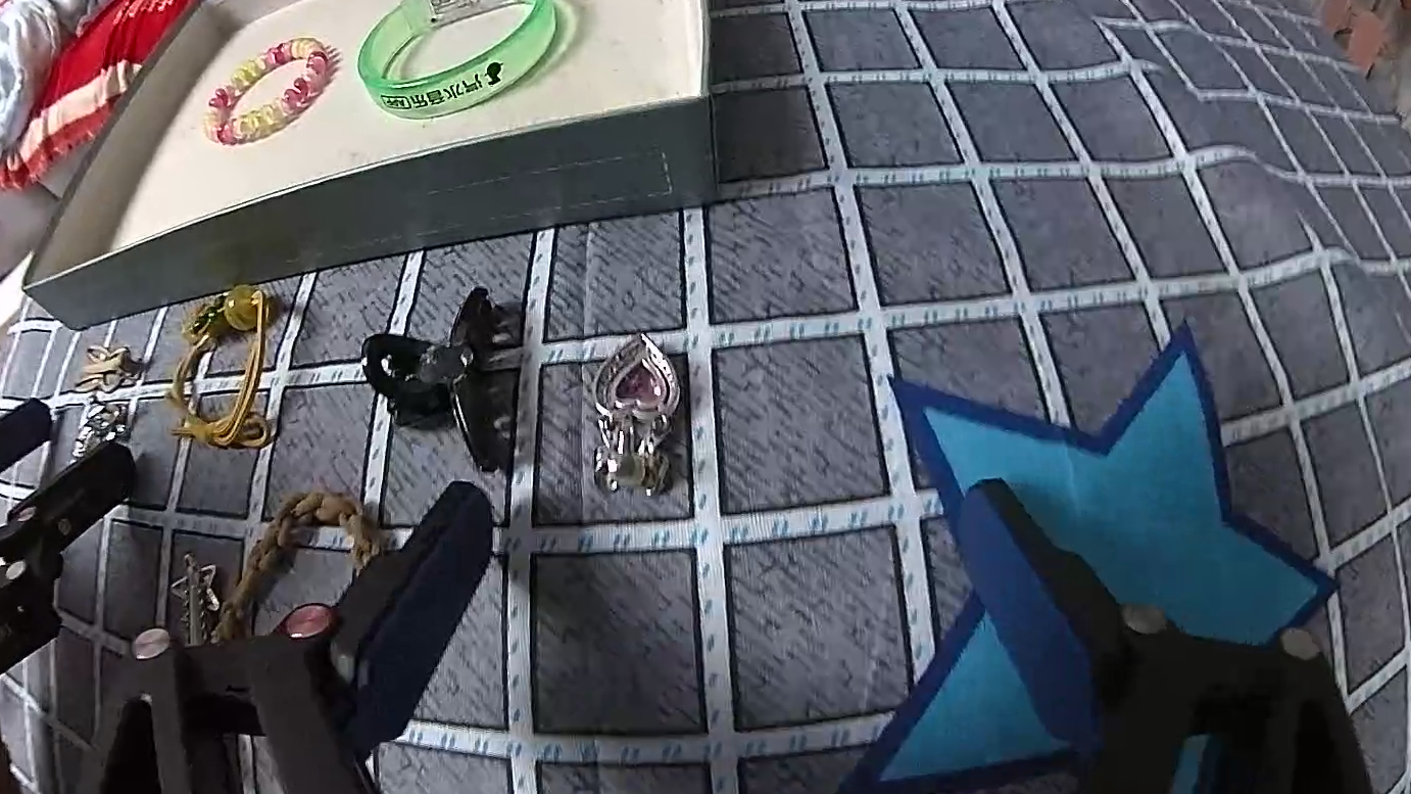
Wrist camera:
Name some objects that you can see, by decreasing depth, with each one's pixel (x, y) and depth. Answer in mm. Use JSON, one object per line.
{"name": "pink beaded bracelet", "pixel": [223, 125], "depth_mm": 194}
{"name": "yellow hair tie", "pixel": [244, 309], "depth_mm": 146}
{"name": "small metal hair clip", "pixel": [637, 389], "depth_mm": 131}
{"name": "black claw hair clip", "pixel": [423, 383], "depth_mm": 124}
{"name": "brown braided hair tie", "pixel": [310, 509], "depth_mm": 119}

